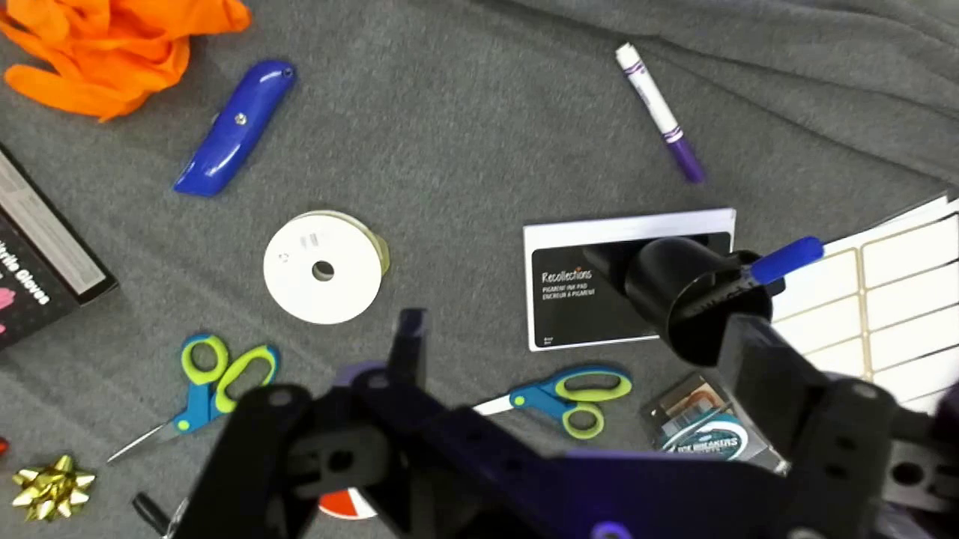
how wide would u say the spool at x=327, y=255 is
Roughly is fine.
Answer: ~10 cm.
Could you estimate how far the orange glove at x=111, y=42 is from the camera? Roughly is fine.
Answer: ~38 cm.
